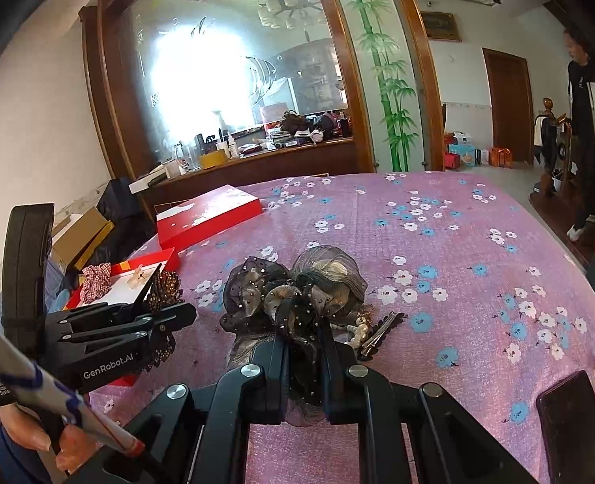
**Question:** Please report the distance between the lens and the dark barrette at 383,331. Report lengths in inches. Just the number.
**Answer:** 7.9

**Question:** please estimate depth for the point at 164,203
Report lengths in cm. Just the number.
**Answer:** 113.1

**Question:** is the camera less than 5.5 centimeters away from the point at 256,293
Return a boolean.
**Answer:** False

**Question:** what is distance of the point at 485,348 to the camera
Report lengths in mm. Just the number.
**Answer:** 151

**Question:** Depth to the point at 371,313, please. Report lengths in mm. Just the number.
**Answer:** 230

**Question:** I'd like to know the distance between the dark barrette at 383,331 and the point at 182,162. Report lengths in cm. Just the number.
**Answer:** 104.0

